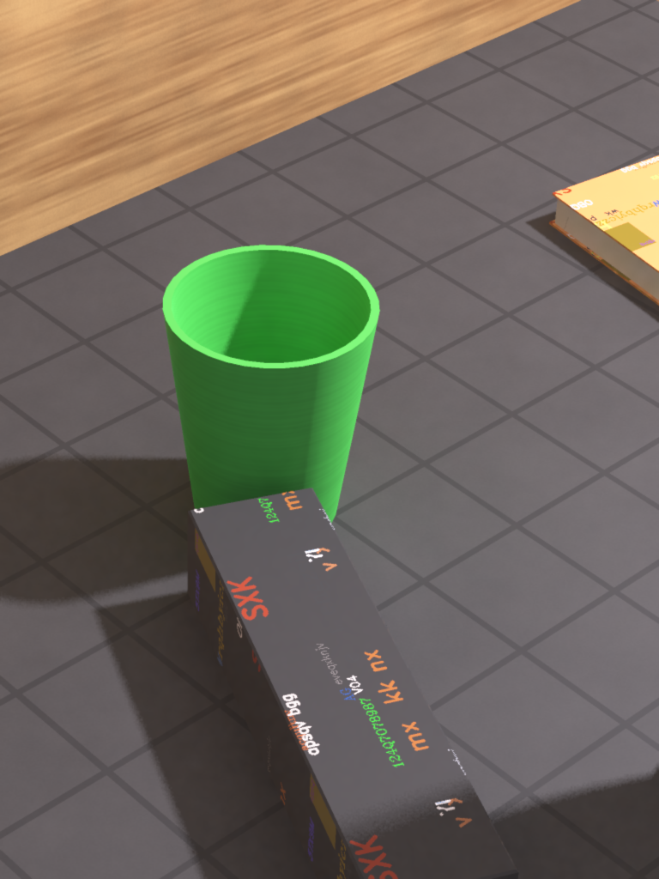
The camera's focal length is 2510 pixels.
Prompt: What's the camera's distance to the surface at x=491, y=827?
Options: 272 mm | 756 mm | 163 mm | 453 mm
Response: 756 mm

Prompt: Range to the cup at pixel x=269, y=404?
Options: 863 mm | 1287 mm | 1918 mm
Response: 863 mm

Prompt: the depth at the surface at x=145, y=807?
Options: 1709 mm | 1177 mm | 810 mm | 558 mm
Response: 810 mm

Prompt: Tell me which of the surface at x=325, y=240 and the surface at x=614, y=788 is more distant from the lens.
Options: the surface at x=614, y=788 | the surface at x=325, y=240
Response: the surface at x=325, y=240

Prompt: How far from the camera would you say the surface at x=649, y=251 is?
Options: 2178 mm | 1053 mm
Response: 1053 mm

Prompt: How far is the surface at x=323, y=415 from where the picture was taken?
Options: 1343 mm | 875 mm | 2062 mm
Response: 875 mm

